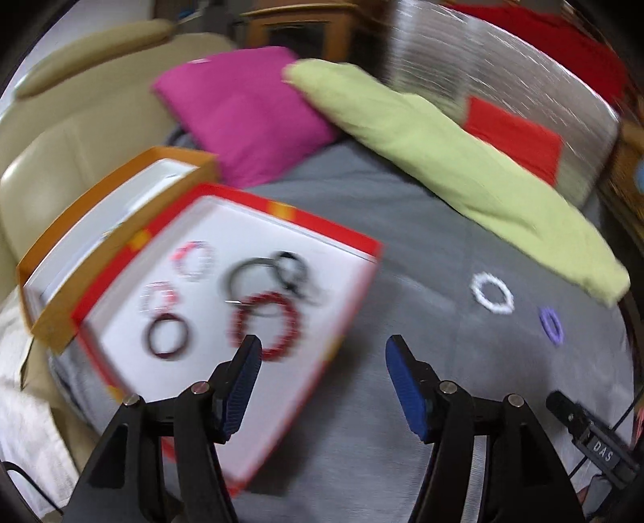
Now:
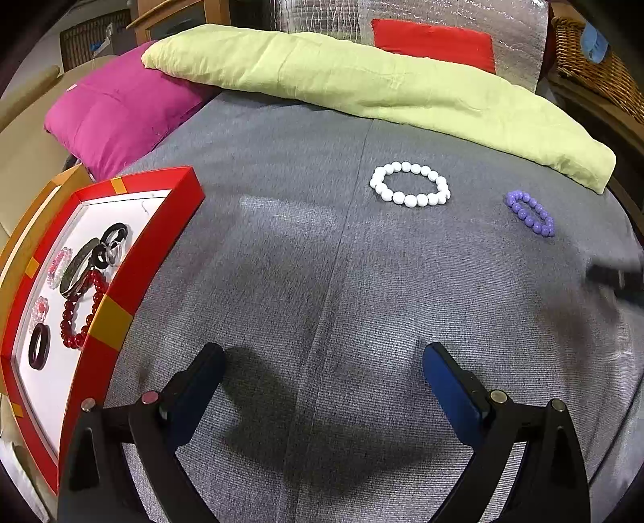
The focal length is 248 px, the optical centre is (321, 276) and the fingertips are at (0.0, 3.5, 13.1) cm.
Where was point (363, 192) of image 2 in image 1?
[467, 292]
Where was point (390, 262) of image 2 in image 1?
[480, 345]
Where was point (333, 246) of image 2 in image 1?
[454, 327]
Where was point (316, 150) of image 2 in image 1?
[438, 244]
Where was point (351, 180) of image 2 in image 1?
[460, 280]
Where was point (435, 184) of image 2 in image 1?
[505, 296]
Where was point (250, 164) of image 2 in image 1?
[395, 240]
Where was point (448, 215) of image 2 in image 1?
[509, 320]
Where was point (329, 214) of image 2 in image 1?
[451, 305]
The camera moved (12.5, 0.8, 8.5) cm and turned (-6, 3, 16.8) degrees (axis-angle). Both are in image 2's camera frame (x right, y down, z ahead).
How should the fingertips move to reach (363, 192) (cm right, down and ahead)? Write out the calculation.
In image 1: (467, 292)
Lens distortion: too large to triangulate
Estimated depth: about 18.2 cm
Right of the camera: about 3.2 cm
Down from the camera: about -6.5 cm
From the fingertips = (right, down, depth) - fingertips = (3.2, -6.5, 18.2) - (0.0, 3.5, 13.1) = (3.2, -10.0, 5.1) cm
Is that point where the fingertips would close? no
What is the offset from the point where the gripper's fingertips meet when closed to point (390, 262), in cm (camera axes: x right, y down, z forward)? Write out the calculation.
In image 1: (480, 345)
Lens distortion: too large to triangulate
Estimated depth: about 14.2 cm
Right of the camera = (x - centre x) * depth / focal length = (390 - 321) * 14.2 / 248 = 4.0 cm
Down from the camera = (y - centre y) * depth / focal length = (262 - 276) * 14.2 / 248 = -0.8 cm
From the fingertips = (right, down, depth) - fingertips = (4.0, -0.8, 14.2) - (0.0, 3.5, 13.1) = (4.0, -4.3, 1.1) cm
Is that point where the fingertips would close? no
